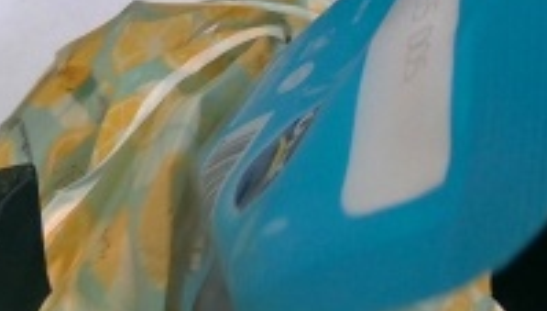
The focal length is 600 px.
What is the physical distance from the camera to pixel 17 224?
0.275ft

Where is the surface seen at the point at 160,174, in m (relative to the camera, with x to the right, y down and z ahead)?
(-0.038, 0.006, 0.196)

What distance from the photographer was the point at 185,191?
196mm

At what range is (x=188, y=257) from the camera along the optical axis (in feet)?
0.601

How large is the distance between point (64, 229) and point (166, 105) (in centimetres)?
5.7

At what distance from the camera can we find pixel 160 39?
251mm

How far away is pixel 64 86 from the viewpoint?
25.0cm

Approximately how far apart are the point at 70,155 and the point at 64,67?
45 millimetres

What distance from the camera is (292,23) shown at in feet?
0.857

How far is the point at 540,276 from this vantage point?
3.51 inches

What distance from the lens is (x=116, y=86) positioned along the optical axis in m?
0.238

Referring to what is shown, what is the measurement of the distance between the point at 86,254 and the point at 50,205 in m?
0.030

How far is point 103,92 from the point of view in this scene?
244 mm

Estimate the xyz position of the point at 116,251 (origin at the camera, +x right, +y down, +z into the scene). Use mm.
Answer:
(-51, 31, 190)

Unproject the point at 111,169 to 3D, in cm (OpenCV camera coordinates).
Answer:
(-5.7, 0.5, 20.6)
